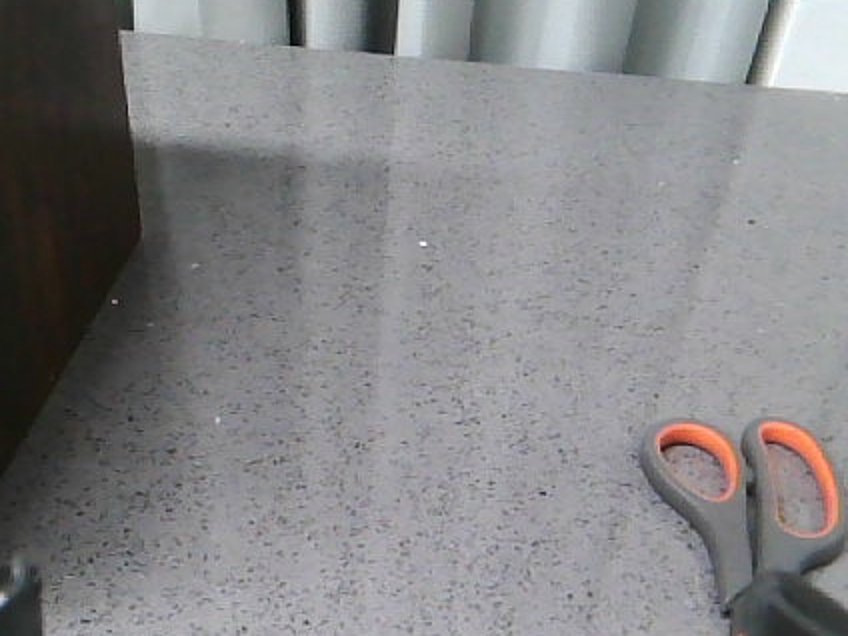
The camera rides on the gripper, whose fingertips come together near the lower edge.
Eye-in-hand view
Question: from the fingertips, is the scissors near (741, 521) under 38 cm away
(A) Yes
(B) No
Answer: A

